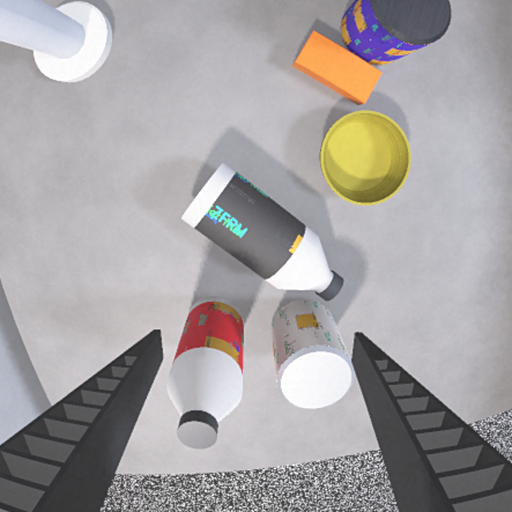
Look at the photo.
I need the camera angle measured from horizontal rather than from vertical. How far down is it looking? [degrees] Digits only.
72
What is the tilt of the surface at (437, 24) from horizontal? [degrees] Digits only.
2
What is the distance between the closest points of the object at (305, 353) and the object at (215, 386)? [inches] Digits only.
1.2
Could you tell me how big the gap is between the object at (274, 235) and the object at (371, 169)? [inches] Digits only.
1.7
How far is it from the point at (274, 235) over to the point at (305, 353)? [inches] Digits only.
4.3
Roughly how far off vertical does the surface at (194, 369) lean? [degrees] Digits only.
28
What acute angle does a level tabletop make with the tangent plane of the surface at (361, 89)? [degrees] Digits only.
0
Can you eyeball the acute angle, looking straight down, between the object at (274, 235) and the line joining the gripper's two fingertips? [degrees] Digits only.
38
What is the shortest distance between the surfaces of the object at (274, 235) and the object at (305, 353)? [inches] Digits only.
0.6
